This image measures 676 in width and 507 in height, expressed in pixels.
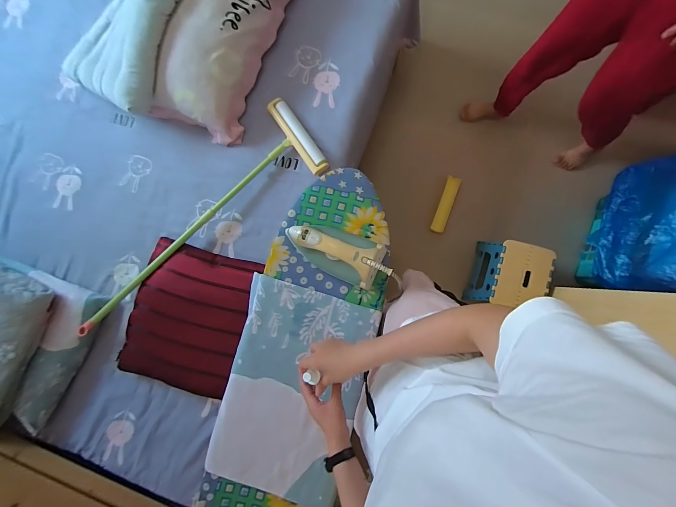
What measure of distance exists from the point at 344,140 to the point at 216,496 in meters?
1.003

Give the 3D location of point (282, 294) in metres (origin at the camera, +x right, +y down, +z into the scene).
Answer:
(-0.133, 0.099, 0.695)

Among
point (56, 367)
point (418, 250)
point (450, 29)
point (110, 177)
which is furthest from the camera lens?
point (450, 29)

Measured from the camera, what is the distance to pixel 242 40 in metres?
0.862

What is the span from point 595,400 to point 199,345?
1.124 metres

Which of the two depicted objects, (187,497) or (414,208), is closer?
(187,497)

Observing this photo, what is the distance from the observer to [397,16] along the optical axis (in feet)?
3.207

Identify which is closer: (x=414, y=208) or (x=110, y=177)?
(x=110, y=177)

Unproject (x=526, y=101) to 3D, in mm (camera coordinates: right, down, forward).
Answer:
(789, -637, 1216)

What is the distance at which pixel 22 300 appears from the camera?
2.544 feet

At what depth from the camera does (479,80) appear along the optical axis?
1588mm

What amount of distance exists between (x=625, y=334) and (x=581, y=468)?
134 millimetres

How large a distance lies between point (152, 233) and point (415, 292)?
868mm

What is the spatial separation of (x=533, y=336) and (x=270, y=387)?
594 millimetres

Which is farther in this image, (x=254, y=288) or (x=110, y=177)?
(x=110, y=177)

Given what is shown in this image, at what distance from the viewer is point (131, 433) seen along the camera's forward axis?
0.855 m

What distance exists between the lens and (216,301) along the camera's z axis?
1064 mm

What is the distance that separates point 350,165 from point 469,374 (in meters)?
0.835

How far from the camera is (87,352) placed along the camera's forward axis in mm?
860

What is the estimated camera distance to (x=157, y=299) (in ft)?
2.996

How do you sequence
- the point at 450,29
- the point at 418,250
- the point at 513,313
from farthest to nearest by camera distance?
the point at 450,29 > the point at 418,250 > the point at 513,313

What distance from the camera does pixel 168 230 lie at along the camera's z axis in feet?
3.300

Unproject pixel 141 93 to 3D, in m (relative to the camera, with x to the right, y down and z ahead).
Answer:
(-0.594, -0.484, 0.878)
